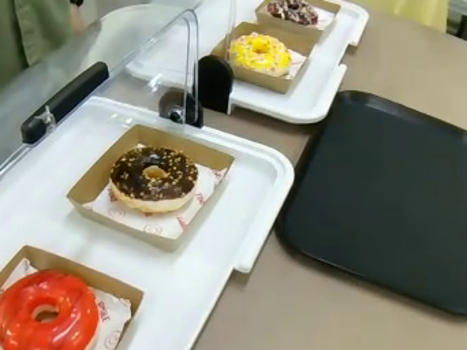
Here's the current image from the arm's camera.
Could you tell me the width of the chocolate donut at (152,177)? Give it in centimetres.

Maybe 9.2 centimetres.

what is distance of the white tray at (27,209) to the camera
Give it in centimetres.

I'd say 52.1 centimetres.

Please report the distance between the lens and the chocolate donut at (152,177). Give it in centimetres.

It's 52.1 centimetres away.

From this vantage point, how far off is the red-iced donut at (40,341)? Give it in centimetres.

It's 38.6 centimetres away.

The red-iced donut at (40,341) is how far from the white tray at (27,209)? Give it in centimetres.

roughly 18.9 centimetres

